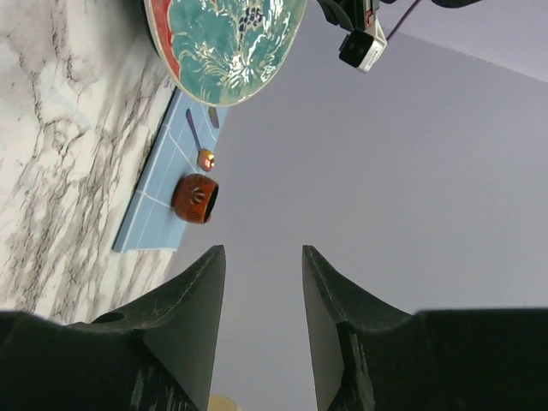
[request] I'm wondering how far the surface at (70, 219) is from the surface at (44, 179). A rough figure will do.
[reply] roughly 6 cm
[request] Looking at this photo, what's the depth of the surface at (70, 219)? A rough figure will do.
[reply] roughly 27 cm
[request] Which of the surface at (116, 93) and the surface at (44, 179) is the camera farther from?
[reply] the surface at (116, 93)
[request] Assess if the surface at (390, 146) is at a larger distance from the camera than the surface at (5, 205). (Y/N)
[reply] Y
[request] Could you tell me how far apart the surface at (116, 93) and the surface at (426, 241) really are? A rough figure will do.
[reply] roughly 67 cm
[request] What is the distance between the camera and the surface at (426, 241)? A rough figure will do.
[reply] roughly 73 cm
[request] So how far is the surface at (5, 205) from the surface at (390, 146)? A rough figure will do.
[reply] roughly 71 cm
